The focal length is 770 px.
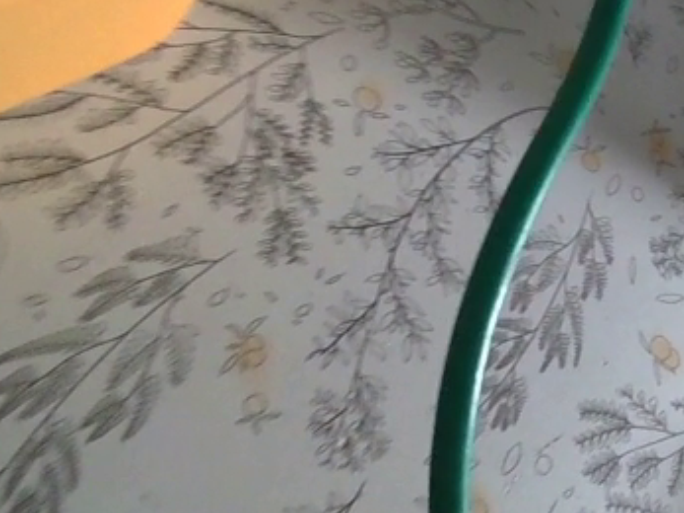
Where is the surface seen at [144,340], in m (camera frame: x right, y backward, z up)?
(-0.049, -0.199, -0.021)

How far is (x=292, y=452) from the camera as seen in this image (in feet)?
0.657

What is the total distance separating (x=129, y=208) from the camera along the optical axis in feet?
0.693

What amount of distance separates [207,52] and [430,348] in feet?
0.362

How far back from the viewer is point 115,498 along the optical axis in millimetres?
181

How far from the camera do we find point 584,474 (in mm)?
228

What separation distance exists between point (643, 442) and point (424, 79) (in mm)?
143

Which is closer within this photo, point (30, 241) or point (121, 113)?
point (30, 241)

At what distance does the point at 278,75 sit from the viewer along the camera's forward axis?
0.246 meters

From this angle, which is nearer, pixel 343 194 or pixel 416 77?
pixel 343 194

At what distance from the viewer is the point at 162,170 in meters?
0.219

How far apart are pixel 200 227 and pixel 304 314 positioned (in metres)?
0.037

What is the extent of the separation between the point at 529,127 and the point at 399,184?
6.3cm

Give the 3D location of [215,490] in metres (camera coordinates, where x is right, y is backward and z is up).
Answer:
(-0.031, -0.190, -0.058)

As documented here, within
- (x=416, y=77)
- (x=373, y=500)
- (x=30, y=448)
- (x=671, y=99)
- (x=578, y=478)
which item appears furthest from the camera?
(x=671, y=99)

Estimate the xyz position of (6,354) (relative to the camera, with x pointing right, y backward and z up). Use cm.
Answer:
(-7.8, -18.6, -2.3)

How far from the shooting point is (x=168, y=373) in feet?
0.648

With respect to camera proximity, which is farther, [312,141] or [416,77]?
[416,77]

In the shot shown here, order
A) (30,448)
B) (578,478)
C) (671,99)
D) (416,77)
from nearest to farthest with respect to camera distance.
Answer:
1. (30,448)
2. (578,478)
3. (416,77)
4. (671,99)

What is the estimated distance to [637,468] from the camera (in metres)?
0.236

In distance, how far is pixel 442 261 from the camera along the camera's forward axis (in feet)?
0.789
